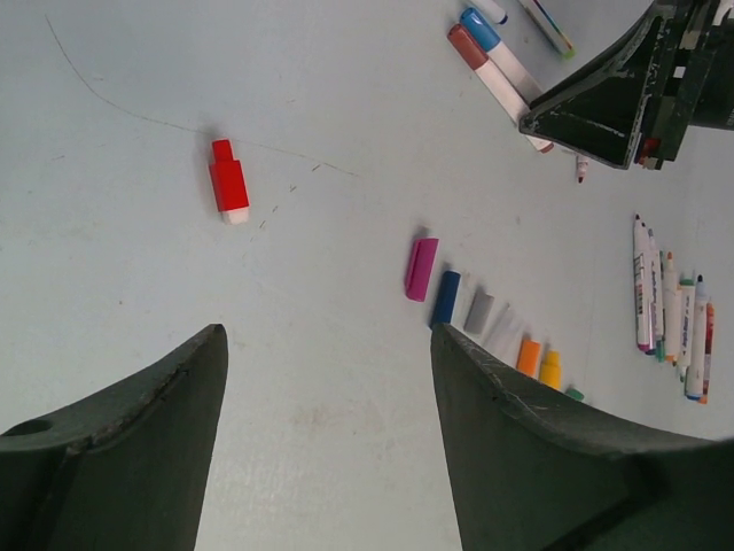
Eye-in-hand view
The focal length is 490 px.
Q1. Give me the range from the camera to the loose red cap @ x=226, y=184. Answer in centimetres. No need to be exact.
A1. 23 centimetres

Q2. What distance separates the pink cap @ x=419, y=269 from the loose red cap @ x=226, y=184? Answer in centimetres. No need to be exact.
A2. 13 centimetres

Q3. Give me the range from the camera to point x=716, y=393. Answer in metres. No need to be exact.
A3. 0.63 metres

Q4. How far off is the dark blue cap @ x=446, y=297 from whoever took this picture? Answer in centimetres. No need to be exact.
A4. 33 centimetres

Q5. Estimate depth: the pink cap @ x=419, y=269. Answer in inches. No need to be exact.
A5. 12 inches

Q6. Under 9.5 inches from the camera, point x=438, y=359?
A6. yes

